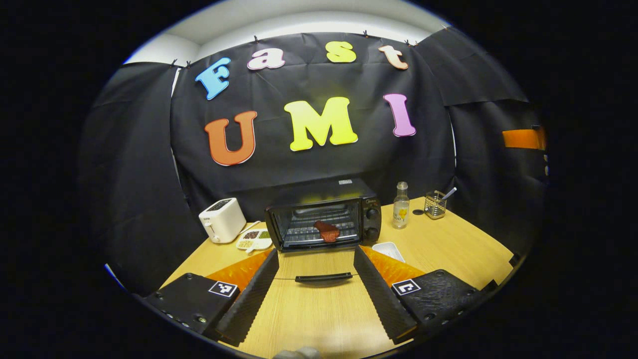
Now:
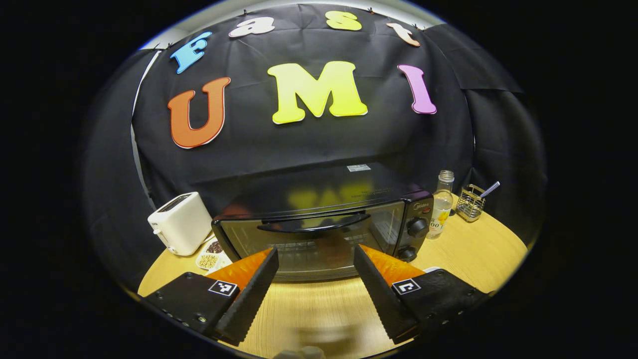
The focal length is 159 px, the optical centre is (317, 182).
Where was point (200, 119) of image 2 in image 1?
[235, 144]
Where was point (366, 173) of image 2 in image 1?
[349, 185]
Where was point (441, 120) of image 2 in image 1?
[422, 138]
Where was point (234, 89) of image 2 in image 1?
[260, 122]
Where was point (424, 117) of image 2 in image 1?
[405, 138]
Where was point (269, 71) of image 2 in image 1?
[285, 107]
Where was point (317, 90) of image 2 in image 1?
[321, 124]
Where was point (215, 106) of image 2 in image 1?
[247, 135]
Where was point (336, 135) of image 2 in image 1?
[335, 158]
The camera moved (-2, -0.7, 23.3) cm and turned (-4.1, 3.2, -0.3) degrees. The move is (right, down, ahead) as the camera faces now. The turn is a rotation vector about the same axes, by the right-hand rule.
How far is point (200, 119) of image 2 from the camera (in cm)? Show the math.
Same point in image 1: (235, 144)
Lens distortion: too large to triangulate
Depth by eye ~ 41.9 cm
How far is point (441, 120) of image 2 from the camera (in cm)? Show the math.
Same point in image 1: (422, 138)
Lens distortion: too large to triangulate
Depth by eye ~ 51.4 cm
